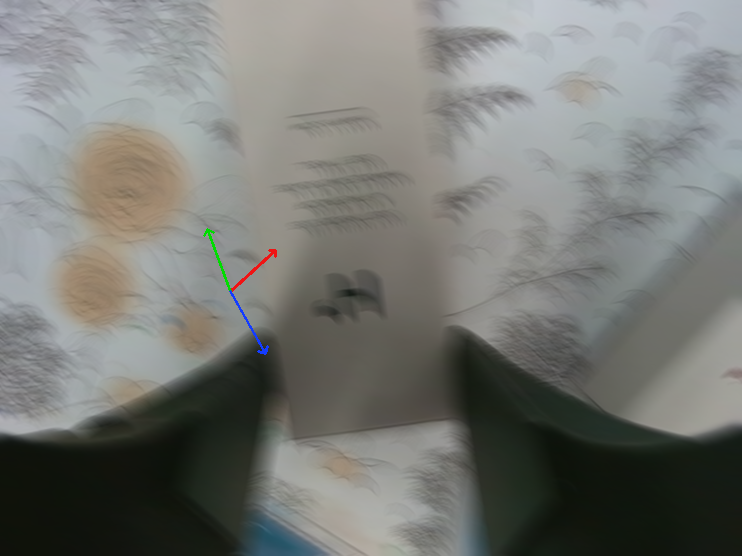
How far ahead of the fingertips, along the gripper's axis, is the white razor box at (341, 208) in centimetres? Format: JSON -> {"result_cm": 1.6}
